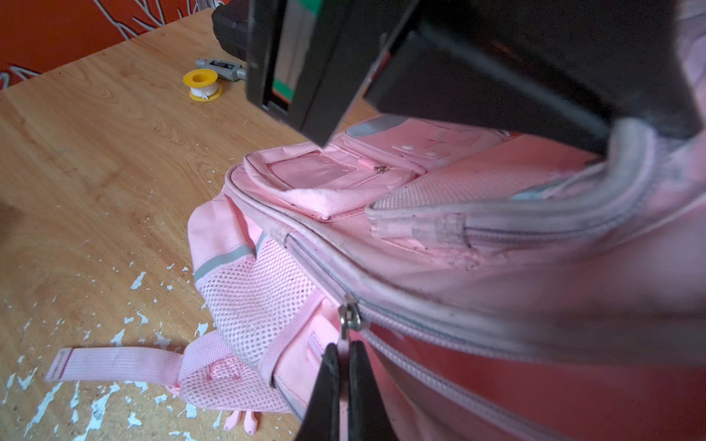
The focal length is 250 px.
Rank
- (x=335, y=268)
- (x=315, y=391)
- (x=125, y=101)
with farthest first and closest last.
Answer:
1. (x=125, y=101)
2. (x=335, y=268)
3. (x=315, y=391)

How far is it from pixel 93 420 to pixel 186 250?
154 mm

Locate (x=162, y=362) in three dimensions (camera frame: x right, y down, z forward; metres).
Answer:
(-0.169, 0.131, 0.229)

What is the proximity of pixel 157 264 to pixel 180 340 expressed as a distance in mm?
92

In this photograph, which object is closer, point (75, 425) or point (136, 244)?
point (75, 425)

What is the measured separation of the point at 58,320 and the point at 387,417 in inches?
14.44

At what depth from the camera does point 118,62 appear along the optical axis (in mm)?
498

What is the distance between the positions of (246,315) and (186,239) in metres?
0.220

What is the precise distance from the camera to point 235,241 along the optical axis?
168 mm

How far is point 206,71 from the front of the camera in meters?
0.455

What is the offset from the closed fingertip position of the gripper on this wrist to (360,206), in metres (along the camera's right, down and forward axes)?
(0.011, -0.054, 0.053)

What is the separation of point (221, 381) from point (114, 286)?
17.7cm

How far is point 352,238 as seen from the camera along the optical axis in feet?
0.412

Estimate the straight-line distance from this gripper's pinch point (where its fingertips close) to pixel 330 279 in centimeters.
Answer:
2.9

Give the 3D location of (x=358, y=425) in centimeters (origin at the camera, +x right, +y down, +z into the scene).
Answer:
(0.3, 4.8, 5.9)

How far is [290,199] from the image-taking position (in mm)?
147

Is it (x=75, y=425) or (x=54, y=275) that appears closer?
(x=75, y=425)

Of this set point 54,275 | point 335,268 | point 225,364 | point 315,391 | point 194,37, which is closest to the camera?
point 315,391

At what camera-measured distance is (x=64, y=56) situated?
508 millimetres

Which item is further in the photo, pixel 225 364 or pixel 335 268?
pixel 225 364

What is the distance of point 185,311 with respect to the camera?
0.265 m

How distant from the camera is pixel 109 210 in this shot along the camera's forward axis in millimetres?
324

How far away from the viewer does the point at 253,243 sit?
0.166 meters

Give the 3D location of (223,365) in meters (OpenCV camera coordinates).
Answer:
(-0.102, 0.122, 0.210)

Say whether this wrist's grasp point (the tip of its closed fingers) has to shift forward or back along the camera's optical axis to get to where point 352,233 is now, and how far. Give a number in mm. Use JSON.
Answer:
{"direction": "forward", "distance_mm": 37}

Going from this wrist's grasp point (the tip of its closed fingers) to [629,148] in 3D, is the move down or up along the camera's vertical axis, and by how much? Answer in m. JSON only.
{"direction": "up", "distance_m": 0.065}

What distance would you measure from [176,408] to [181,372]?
0.042 meters
